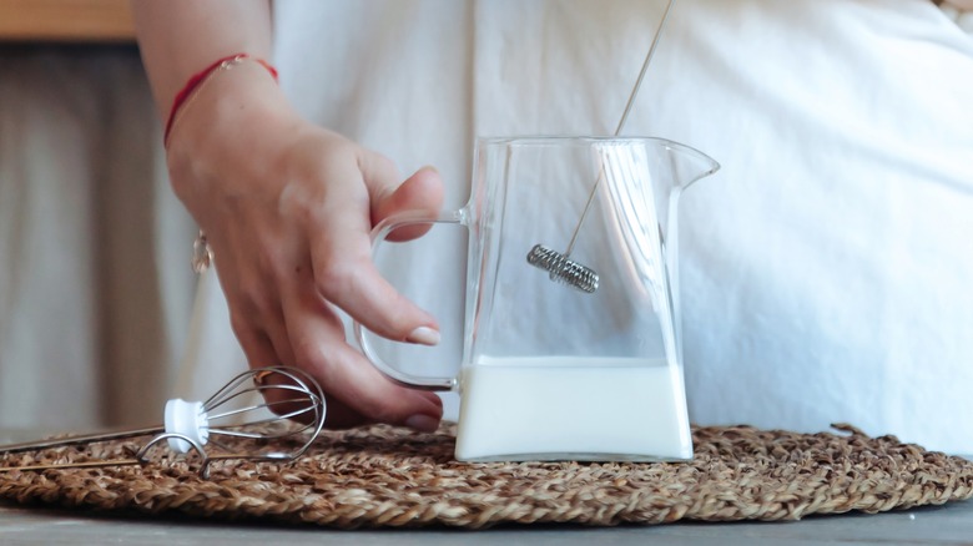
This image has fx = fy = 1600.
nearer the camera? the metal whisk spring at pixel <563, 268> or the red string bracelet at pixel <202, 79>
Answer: the metal whisk spring
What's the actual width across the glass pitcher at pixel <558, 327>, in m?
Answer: about 0.110 meters
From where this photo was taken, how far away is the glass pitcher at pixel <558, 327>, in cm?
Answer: about 56.4 centimeters
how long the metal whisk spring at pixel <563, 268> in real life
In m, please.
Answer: about 0.027 meters
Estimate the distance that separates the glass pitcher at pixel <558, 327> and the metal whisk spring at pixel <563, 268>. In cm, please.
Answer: about 2.1 centimeters
